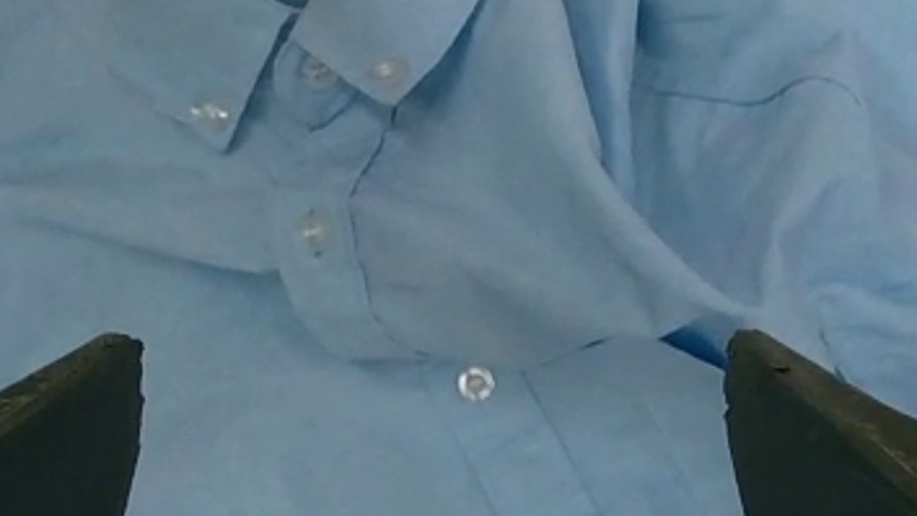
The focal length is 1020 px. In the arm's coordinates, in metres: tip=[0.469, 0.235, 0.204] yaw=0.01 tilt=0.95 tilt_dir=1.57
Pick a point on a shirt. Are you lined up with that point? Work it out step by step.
Shirt: at (431, 167)
Spot straight below the gripper: (440, 332)
Gap right in the image ≈ -0.003 m
Gap up in the image ≈ 0.046 m
Image right, in the arm's axes = (cos(yaw), sin(yaw)) = (cos(0.01), sin(0.01)) = (1.000, 0.010)
Image up, in the arm's axes = (-sin(yaw), cos(yaw)) = (-0.010, 1.000)
Move = gap right × image right + gap up × image up = -0.003 × (1.000, 0.010) + 0.046 × (-0.010, 1.000) = (-0.003, 0.046) m
Goal = tip + move = (0.469, 0.235) + (-0.003, 0.046) = (0.466, 0.281) m
Distance to move = √((-0.003)² + 0.046²) = 0.046 m
Lined up (within 0.02 m)? 0.046 ≥ 0.02, so no
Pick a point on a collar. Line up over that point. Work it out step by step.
Collar: at (185, 29)
Spot straight below the gripper: (440, 332)
Gap right in the image ≈ -0.076 m
Gap up in the image ≈ 0.090 m
Image right, in the arm's axes = (cos(yaw), sin(yaw)) = (cos(0.01), sin(0.01)) = (1.000, 0.010)
Image up, in the arm's axes = (-sin(yaw), cos(yaw)) = (-0.010, 1.000)
Move = gap right × image right + gap up × image up = -0.076 × (1.000, 0.010) + 0.090 × (-0.010, 1.000) = (-0.077, 0.089) m
Goal = tip + move = (0.469, 0.235) + (-0.077, 0.089) = (0.392, 0.324) m
Distance to move = √((-0.077)² + 0.089²) = 0.118 m
Already lined up (within 0.02 m)? 0.118 ≥ 0.02, so no
